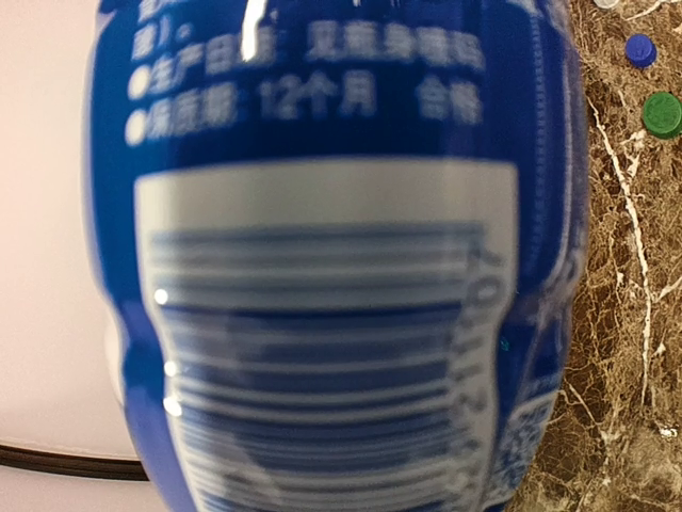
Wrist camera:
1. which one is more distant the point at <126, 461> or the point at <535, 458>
the point at <126, 461>
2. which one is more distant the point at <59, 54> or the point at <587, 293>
the point at <59, 54>
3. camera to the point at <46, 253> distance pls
478 millimetres
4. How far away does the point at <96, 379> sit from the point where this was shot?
512 millimetres
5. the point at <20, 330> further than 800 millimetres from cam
no
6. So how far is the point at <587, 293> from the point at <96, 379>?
697 millimetres
